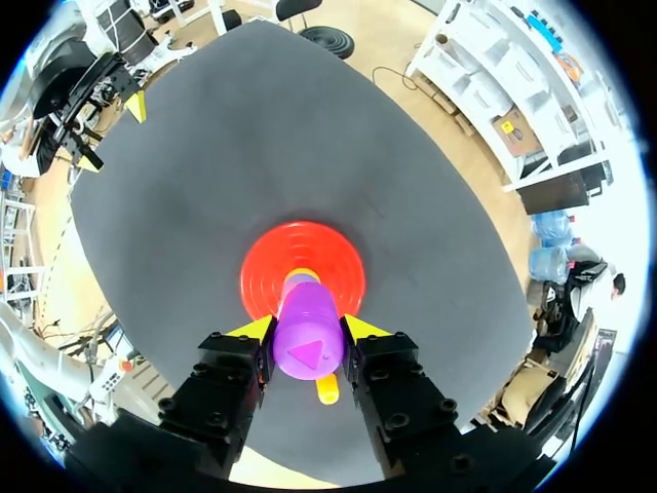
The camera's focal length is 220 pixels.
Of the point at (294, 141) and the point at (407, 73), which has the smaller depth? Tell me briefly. The point at (294, 141), it seems.
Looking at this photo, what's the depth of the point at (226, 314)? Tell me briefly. It's roughly 0.291 meters from the lens.
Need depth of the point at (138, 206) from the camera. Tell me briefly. The depth is 0.288 meters.
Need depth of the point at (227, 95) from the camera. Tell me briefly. Looks like 0.305 meters.
